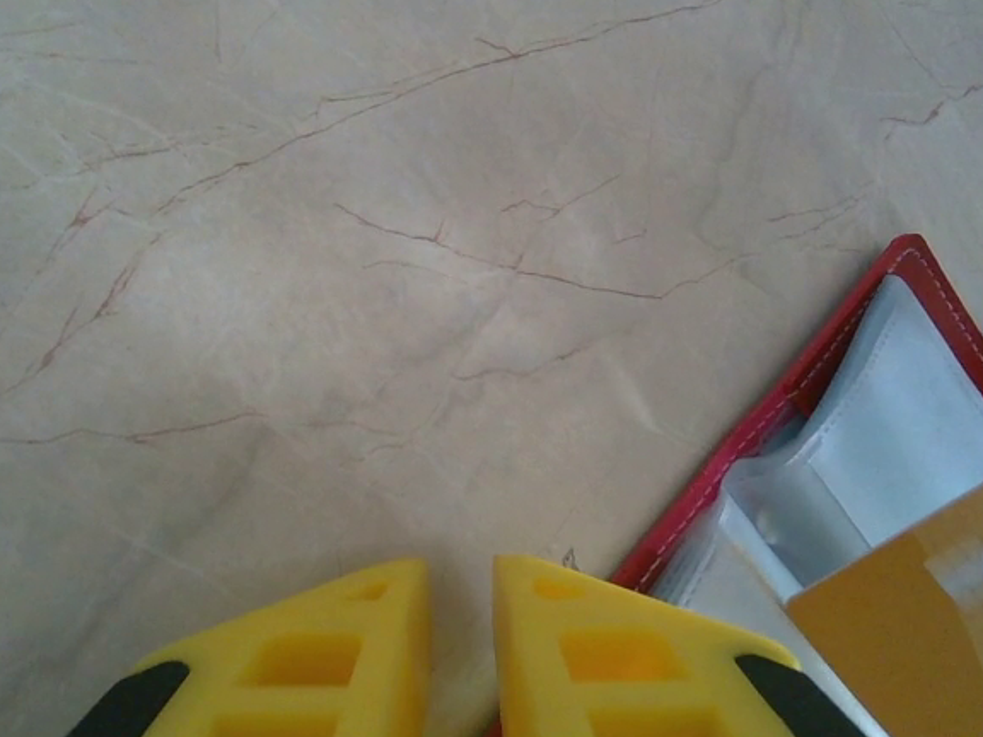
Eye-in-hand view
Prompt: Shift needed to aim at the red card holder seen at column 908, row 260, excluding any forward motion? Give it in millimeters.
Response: right: 105 millimeters, up: 21 millimeters

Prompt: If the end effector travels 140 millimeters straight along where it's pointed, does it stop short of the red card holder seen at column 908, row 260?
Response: no

